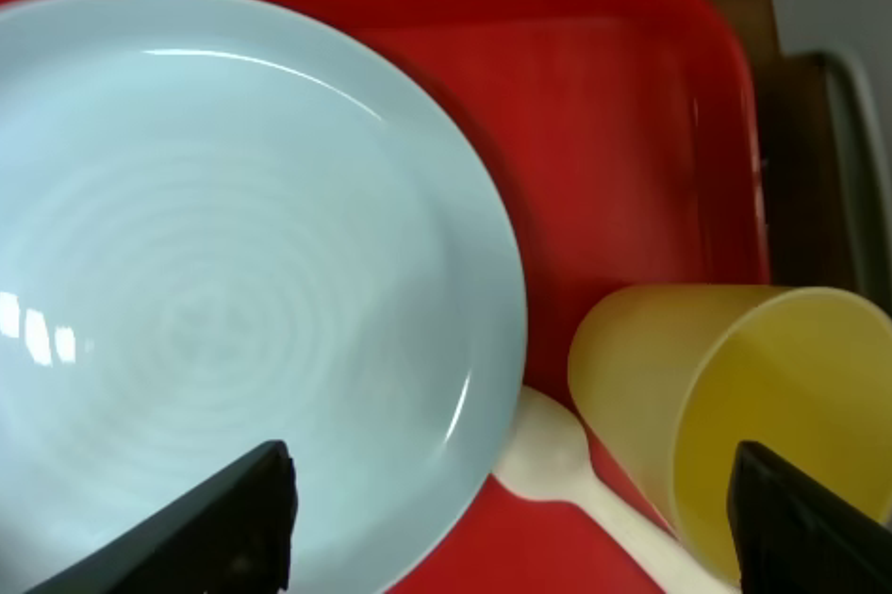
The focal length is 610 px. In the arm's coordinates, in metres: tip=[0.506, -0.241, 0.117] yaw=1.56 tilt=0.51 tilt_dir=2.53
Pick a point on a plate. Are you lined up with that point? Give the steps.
Plate: pixel (217, 261)
Spot straight below the gripper: (410, 342)
Gap right in the picture ≈ -0.059 m
Gap up in the picture ≈ 0.027 m
Picture right, in the arm's axes = (cos(yaw), sin(yaw)) = (cos(1.56), sin(1.56)) = (0.011, 1.000)
Picture up, in the arm's axes = (-sin(yaw), cos(yaw)) = (-1.000, 0.011)
Move = gap right × picture right + gap up × picture up = -0.059 × (0.011, 1.000) + 0.027 × (-1.000, 0.011) = (-0.028, -0.059) m
Goal = tip + move = (0.506, -0.241) + (-0.028, -0.059) = (0.478, -0.300) m
Distance to move = √((-0.028)² + (-0.059)²) = 0.065 m
Lined up (within 0.02 m)? 0.065 ≥ 0.02, so no
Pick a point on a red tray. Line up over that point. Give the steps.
Red tray: pixel (578, 57)
Spot straight below the gripper: (410, 342)
Gap right in the picture ≈ 0.058 m
Gap up in the picture ≈ 0.100 m
Picture right, in the arm's axes = (cos(yaw), sin(yaw)) = (cos(1.56), sin(1.56)) = (0.011, 1.000)
Picture up, in the arm's axes = (-sin(yaw), cos(yaw)) = (-1.000, 0.011)
Move = gap right × picture right + gap up × picture up = 0.058 × (0.011, 1.000) + 0.100 × (-1.000, 0.011) = (-0.099, 0.059) m
Goal = tip + move = (0.506, -0.241) + (-0.099, 0.059) = (0.407, -0.182) m
Distance to move = √((-0.099)² + 0.059²) = 0.115 m
Lined up before the move (within 0.02 m)? 0.115 ≥ 0.02, so no
